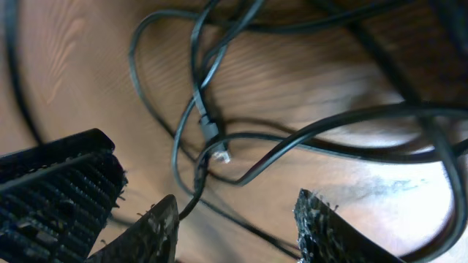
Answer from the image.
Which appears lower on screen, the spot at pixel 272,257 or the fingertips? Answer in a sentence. The spot at pixel 272,257 is lower in the image.
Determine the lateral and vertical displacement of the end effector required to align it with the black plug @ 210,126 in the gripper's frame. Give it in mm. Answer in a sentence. Aligning the claw with the black plug @ 210,126 in the end effector's frame takes 16 mm to the left and 4 mm up.
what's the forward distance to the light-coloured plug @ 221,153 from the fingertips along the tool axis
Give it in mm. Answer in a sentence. Along the gripper's pointing direction, the light-coloured plug @ 221,153 lies ahead of the fingertips by 88 mm.
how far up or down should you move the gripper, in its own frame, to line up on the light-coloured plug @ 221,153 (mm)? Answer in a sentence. The gripper's vertical error to the light-coloured plug @ 221,153, expressed in its own frame, is 21 mm down.
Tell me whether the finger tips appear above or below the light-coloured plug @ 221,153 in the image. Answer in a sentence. In the image, the finger tips are below the light-coloured plug @ 221,153.
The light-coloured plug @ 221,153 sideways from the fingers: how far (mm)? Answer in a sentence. Measured left/right from the fingertips, the light-coloured plug @ 221,153 sits 8 mm to the left.
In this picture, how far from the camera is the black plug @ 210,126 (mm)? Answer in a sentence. The image puts the black plug @ 210,126 at a depth of 169 mm.
